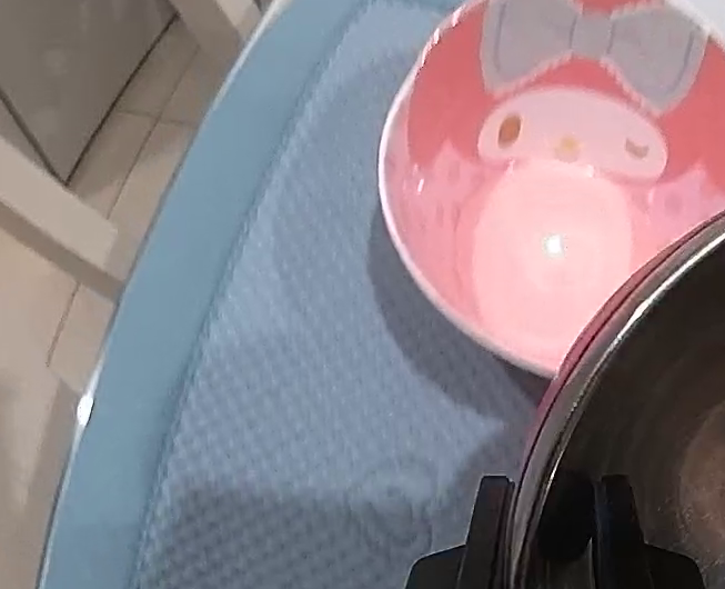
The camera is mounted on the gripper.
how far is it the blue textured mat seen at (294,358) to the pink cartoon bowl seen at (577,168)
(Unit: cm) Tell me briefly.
Approximately 13.3 centimetres.
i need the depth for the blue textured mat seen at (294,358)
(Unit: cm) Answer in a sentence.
That's 24.1 centimetres.
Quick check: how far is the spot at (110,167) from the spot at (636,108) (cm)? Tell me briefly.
Around 109.0 centimetres, point to point.
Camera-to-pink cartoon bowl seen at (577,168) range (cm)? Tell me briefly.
26.2 centimetres, roughly.
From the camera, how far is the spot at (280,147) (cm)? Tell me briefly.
Roughly 26.9 centimetres.
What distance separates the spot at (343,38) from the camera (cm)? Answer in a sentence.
The depth is 28.8 centimetres.
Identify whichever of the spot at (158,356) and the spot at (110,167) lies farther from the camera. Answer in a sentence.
The spot at (110,167) lies farther out.
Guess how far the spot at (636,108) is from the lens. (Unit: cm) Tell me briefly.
Approximately 23.7 centimetres.
